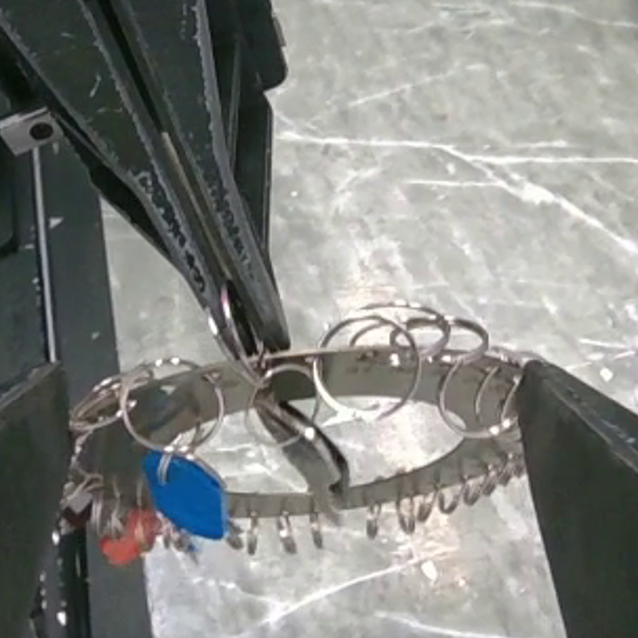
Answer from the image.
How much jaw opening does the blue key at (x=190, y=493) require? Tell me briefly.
Best guess: 2.0 cm.
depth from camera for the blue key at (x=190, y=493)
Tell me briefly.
That's 19.4 cm.
